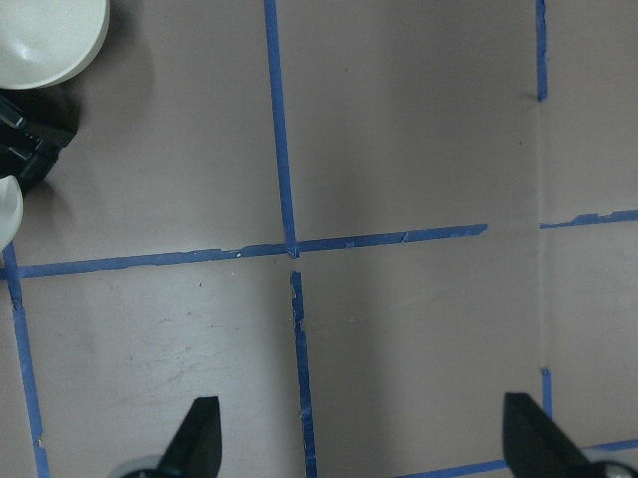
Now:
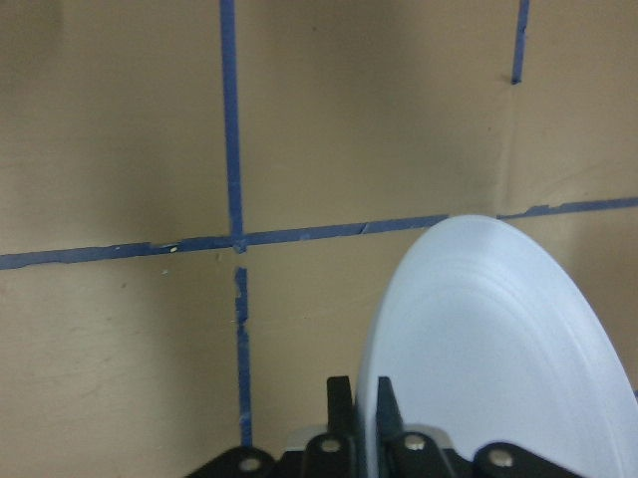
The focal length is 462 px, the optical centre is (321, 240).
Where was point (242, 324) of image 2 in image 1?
[299, 322]
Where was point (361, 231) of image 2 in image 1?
[402, 239]
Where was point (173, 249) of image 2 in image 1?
[239, 254]
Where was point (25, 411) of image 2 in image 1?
[124, 390]
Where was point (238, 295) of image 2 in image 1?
[294, 296]
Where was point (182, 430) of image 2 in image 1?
[248, 419]
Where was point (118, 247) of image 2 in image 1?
[195, 252]
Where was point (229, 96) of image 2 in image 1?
[282, 129]
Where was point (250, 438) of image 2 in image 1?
[312, 434]
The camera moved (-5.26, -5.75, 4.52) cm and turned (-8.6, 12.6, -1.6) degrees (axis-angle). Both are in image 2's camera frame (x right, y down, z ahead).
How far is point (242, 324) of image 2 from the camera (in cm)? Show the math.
Same point in image 1: (299, 322)
Lens distortion: small
Without the rotation = (299, 322) rotated by (8.6, -12.6, 1.6) degrees = (194, 251)
Disparity in y = 251 - 324 = -73 px
Pixels from centre = 251 - 240 = 11 px
Depth = (focal length × move down - pixels from centre × move ahead) / disparity = (462 × (-5.75) - 11 × 4.52) / (-73) = (-2656.5 - 49.72) / (-73) = -2706.22 / (-73) = 37.1 cm
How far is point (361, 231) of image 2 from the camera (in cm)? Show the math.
Same point in image 1: (402, 239)
Lens distortion: small
Without the rotation = (402, 239) rotated by (8.6, -12.6, 1.6) degrees = (301, 170)
Disparity in y = 170 - 231 = -61 px
Pixels from centre = 170 - 240 = -70 px
Depth = (focal length × move down - pixels from centre × move ahead) / disparity = (462 × (-5.75) - (-70) × 4.52) / (-61) = (-2656.5 - (-316.4)) / (-61) = -2340.1 / (-61) = 38.4 cm
